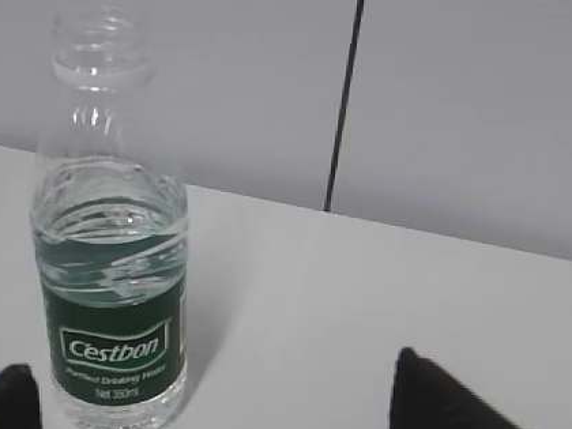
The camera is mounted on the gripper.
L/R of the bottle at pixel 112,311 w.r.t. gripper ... Left.
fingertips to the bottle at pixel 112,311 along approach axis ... 127mm.
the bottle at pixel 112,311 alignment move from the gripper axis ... 38mm left, 52mm down.
